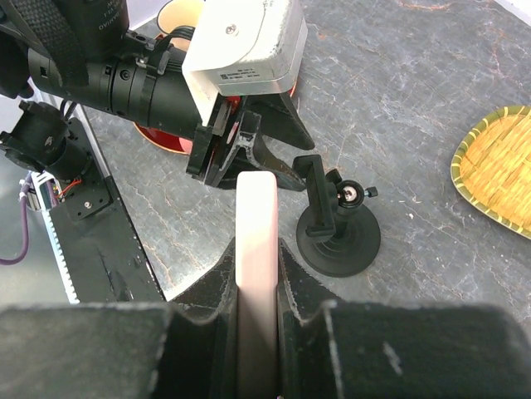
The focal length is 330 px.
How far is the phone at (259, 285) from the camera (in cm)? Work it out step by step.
Physical span ~ 1.2 cm
Endpoints: (236, 285), (276, 285)
Span in pixels = 276 - 236 = 40 px
Depth = focal length * physical span / span in pixels = 330 * 1.2 / 40 = 9.9 cm
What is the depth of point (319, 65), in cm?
55.1
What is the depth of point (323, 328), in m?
0.040
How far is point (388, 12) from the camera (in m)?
0.567
